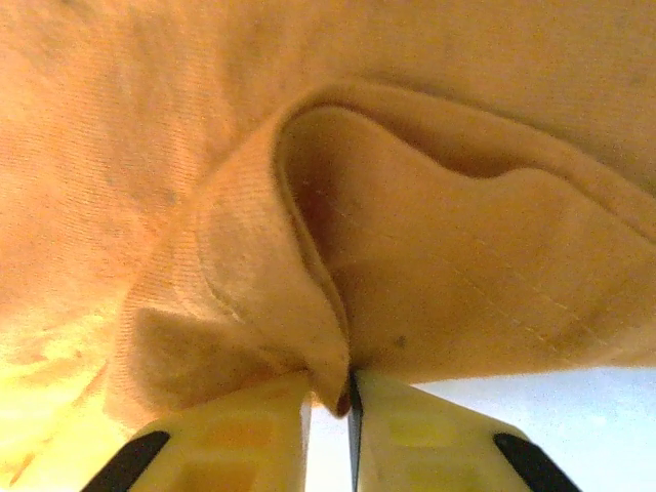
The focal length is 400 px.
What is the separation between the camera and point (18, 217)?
0.076 metres

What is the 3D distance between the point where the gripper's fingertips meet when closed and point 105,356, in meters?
0.058

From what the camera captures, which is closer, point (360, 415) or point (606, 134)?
point (606, 134)

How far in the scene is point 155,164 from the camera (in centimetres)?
6.4

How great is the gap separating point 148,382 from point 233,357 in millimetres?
21

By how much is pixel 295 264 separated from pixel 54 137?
4.4cm

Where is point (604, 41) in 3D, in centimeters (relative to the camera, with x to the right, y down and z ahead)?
(3.3, -2.4, 4.7)

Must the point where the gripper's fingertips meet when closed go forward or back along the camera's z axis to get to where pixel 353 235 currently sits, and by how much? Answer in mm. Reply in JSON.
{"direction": "back", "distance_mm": 23}

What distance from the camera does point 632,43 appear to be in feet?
0.153

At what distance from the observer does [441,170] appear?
6.0 centimetres

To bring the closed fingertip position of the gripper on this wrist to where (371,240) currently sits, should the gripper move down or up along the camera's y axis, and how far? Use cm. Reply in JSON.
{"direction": "up", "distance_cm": 3.5}

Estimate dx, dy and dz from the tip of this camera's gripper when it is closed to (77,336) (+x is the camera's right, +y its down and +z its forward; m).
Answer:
(-0.061, -0.012, 0.001)

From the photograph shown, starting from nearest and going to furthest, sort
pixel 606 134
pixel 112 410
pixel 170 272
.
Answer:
1. pixel 606 134
2. pixel 170 272
3. pixel 112 410

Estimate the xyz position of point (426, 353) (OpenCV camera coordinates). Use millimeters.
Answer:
(21, 23, 85)

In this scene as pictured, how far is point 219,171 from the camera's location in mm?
63

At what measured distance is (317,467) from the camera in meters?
0.128

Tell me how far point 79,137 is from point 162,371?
0.052 meters

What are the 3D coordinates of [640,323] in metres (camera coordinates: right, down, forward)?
(0.053, 0.013, 0.068)

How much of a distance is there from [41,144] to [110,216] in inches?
0.61

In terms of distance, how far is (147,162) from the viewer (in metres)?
0.064

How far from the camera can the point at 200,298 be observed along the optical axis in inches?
3.01

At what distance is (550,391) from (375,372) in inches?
1.61

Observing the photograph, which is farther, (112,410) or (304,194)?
(112,410)

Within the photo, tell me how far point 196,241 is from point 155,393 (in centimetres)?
4.5

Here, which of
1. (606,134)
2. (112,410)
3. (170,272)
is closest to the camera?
(606,134)

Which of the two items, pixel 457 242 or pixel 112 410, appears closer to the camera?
pixel 457 242

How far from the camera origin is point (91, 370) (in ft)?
0.342
